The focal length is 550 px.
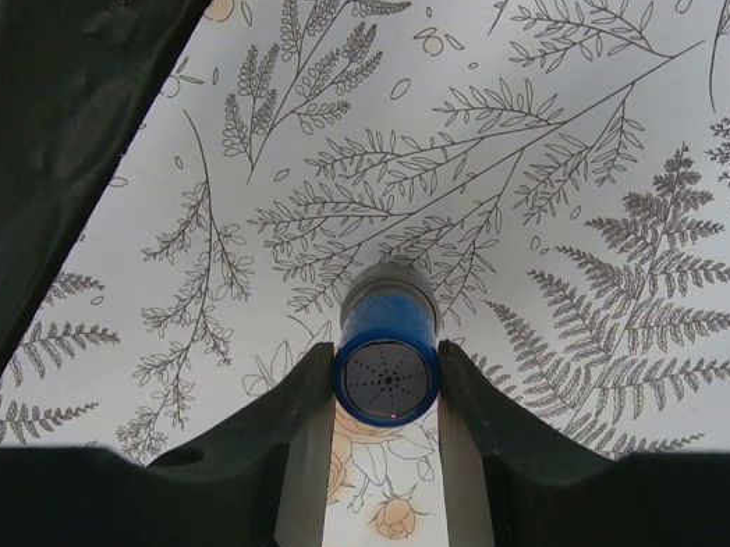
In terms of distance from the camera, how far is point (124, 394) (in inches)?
8.08

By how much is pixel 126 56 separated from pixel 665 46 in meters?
0.170

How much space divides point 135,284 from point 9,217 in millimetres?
47

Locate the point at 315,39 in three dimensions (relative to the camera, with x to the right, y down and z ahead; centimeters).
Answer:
(-1.5, -7.3, 17.1)

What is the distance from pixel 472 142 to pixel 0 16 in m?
0.151

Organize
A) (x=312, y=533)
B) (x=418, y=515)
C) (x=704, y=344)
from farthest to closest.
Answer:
(x=418, y=515) > (x=704, y=344) > (x=312, y=533)

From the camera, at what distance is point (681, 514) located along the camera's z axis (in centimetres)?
3.0

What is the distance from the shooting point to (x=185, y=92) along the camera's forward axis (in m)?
0.176

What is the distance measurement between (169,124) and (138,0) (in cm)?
3.7

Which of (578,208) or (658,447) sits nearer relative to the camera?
(578,208)

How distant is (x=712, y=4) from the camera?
0.164 m

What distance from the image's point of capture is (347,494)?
0.214 meters

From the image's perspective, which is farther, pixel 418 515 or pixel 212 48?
pixel 418 515

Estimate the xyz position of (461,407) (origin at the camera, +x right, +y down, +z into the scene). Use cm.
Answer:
(1.7, 2.4, 9.7)

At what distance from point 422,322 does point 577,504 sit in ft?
0.357

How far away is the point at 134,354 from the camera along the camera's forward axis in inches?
7.91

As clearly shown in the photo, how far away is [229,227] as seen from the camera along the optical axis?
0.188m

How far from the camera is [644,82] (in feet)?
0.561

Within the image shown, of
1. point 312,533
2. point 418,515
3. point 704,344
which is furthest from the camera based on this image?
point 418,515

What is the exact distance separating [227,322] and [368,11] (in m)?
0.113

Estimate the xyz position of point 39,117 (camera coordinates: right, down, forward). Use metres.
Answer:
(-0.105, -0.050, 0.180)

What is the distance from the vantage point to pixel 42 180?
0.609 feet
